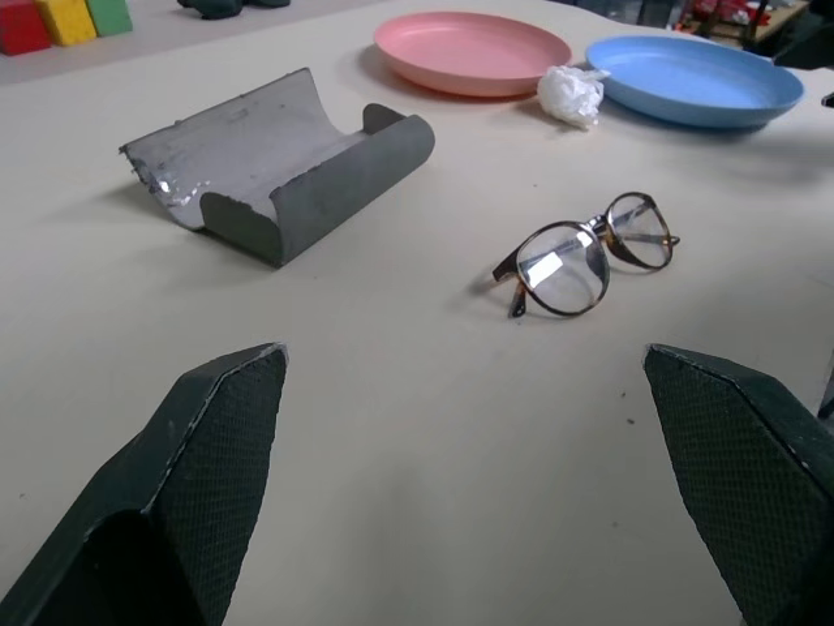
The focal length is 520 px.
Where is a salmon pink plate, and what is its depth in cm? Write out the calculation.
Pixel: (502, 64)
Edges: (379, 46), (567, 63)
Span in the image = sqrt((567 - 379)^2 + (63 - 46)^2) = 189 px
Physical span ≈ 18.2 cm
Distance = focal length * physical span / span in the image = 520 * 18.2 / 189 = 50.1 cm
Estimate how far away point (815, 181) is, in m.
0.370
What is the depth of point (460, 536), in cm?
16.8
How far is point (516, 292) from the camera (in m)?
0.260
